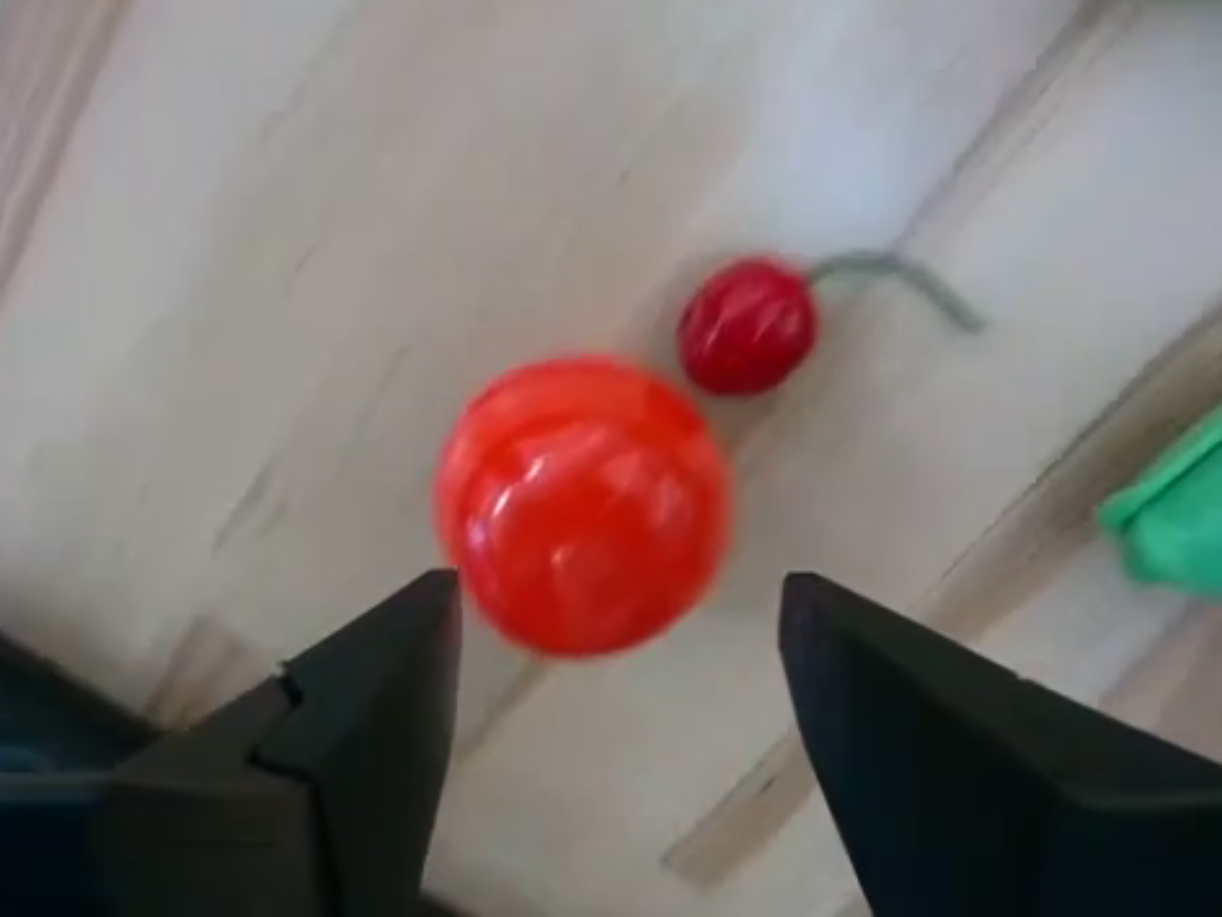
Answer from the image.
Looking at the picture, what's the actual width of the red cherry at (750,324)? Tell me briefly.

Something like 2.8 cm.

